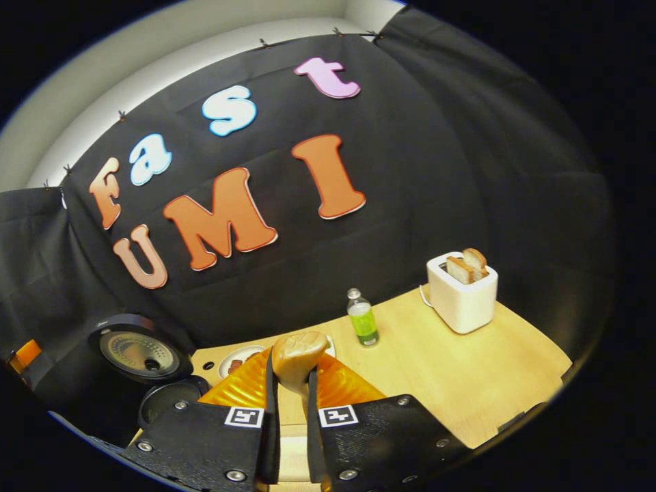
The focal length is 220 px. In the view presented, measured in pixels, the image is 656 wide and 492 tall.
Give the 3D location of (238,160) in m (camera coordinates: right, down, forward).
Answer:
(-0.284, -0.329, 0.629)

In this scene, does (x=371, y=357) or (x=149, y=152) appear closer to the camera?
(x=371, y=357)

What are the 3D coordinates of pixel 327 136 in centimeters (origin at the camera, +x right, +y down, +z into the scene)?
(1.5, -40.5, 63.2)

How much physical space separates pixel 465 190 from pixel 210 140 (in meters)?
0.969

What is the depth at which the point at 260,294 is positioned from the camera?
763mm

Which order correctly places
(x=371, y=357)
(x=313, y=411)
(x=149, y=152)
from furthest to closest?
(x=149, y=152) > (x=371, y=357) > (x=313, y=411)

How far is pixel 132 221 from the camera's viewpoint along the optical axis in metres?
0.644

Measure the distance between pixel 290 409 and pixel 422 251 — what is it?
0.708m

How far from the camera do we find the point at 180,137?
1.900ft

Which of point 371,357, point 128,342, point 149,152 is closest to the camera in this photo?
point 128,342

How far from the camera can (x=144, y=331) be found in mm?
291

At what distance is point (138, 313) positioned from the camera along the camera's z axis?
779 mm

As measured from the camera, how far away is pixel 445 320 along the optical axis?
507mm

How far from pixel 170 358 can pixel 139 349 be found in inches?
3.27

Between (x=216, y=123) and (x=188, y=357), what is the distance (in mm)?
837

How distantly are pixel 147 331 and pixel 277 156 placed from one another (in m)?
0.666

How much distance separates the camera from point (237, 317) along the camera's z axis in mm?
790

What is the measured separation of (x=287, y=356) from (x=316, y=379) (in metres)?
0.022

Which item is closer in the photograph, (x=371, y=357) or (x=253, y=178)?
(x=371, y=357)

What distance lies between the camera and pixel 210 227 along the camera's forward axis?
0.681 m

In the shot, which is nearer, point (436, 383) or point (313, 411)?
point (313, 411)

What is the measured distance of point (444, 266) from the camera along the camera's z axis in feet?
1.778

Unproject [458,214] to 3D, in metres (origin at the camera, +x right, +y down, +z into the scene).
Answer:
(0.514, -0.136, 0.734)
